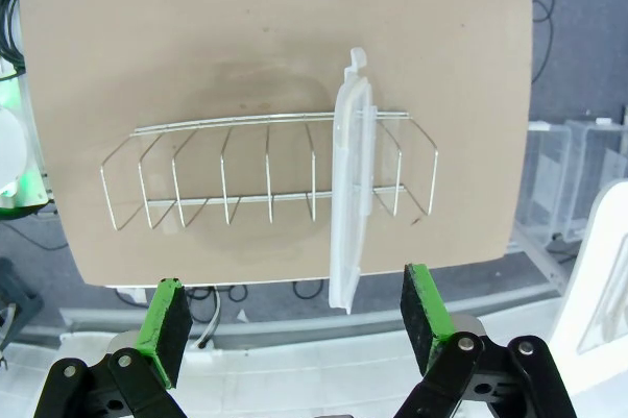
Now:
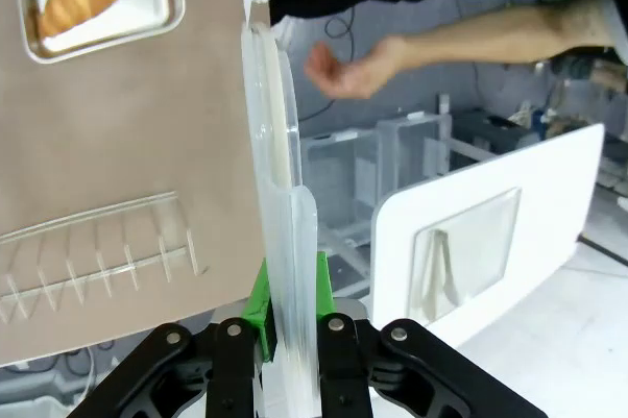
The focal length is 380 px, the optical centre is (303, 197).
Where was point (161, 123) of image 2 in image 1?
[405, 25]
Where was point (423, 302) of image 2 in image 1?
[604, 319]
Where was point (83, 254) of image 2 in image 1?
[274, 168]
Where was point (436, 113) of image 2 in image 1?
[621, 123]
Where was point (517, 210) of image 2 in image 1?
out of view
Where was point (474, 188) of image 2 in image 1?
out of view
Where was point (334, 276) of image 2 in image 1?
[490, 278]
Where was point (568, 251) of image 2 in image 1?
out of view
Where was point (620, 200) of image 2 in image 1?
out of view
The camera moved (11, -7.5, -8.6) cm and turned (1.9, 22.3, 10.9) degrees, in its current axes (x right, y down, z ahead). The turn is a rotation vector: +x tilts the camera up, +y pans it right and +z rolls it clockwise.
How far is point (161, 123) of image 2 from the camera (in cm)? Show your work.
Match in image 1: (405, 25)
Lens distortion: too large to triangulate
Depth by eye ~ 45.6 cm
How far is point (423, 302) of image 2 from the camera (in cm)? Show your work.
Match in image 1: (604, 319)
Lens distortion: too large to triangulate
Depth by eye ~ 85.7 cm
